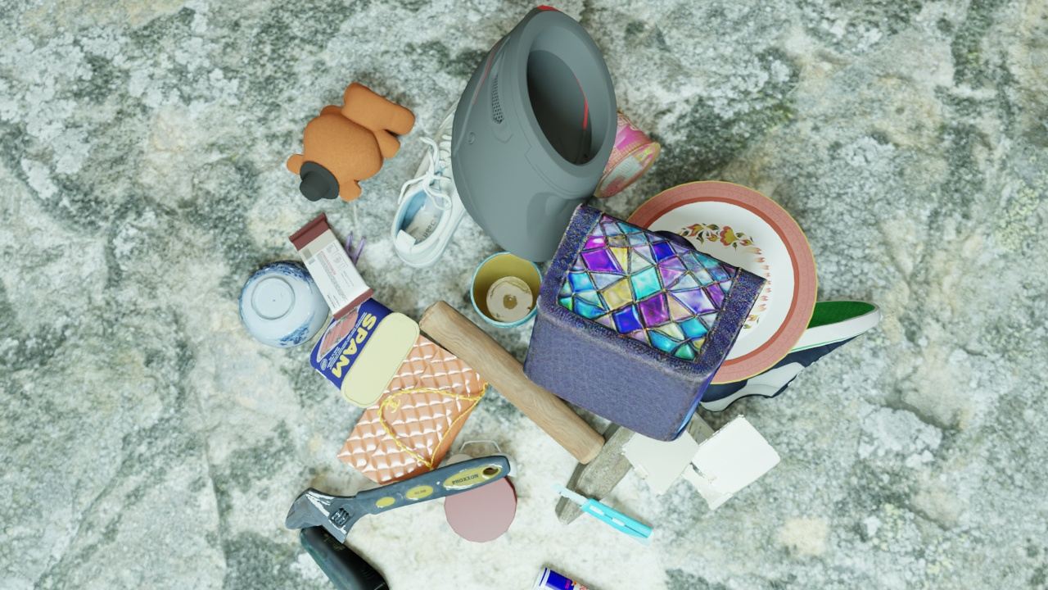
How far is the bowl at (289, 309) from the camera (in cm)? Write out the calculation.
Edges: (238, 307), (329, 307)
Real size parallel to the image plane ~ 11.1 cm
Size in pixels = 329 - 238 = 91 px
Focal length ~ 750 px
Depth = focal length * real size / size in pixels = 750 * 11.1 / 91 = 91.5 cm
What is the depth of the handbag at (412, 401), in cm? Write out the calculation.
Edges: (455, 356), (374, 481)
Real size parallel to the image plane ~ 17.8 cm
Size in pixels = sqrt((455 - 374)**2 + (481 - 356)**2) = 149 px
Depth = focal length * real size / size in pixels = 750 * 17.8 / 149 = 89.6 cm
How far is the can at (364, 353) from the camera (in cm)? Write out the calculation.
Edges: (400, 313), (344, 399)
Real size parallel to the image plane ~ 12.2 cm
Size in pixels = sqrt((400 - 344)**2 + (399 - 313)**2) = 103 px
Depth = focal length * real size / size in pixels = 750 * 12.2 / 103 = 88.8 cm
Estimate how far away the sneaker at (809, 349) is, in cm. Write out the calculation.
Edges: (709, 410), (862, 301)
Real size parallel to the image plane ~ 22.2 cm
Size in pixels = sqrt((862 - 709)**2 + (410 - 301)**2) = 188 px
Depth = focal length * real size / size in pixels = 750 * 22.2 / 188 = 88.6 cm
